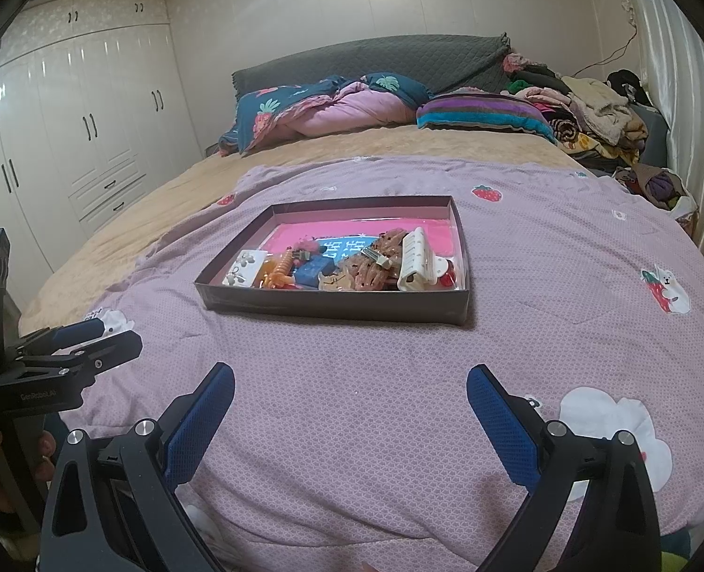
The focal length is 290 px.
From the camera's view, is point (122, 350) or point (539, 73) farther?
point (539, 73)

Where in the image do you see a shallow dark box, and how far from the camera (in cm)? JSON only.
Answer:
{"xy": [333, 303], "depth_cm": 27.0}

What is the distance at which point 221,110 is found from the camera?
2176 mm

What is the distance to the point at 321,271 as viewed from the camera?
31.4 cm

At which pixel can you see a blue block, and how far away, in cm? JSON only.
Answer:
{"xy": [312, 271], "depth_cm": 31.2}

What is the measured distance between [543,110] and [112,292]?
188.5 centimetres

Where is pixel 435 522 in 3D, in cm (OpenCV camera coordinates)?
(5.2, 14.7, 12.8)

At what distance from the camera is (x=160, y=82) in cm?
174.6

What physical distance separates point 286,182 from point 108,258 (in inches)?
22.27

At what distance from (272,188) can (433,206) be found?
40.3cm

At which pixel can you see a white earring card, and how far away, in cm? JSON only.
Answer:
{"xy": [243, 266], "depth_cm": 33.7}

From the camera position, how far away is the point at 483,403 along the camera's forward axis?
9.3cm

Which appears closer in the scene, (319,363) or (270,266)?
(319,363)

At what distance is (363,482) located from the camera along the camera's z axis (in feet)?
0.520

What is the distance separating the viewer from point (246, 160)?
1.193 m

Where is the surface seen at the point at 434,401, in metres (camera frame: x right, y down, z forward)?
(0.062, 0.087, 0.200)

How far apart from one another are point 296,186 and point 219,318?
400 millimetres

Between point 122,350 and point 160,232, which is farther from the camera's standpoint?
point 160,232

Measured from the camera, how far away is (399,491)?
15.0 centimetres

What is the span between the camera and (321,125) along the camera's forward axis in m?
1.218
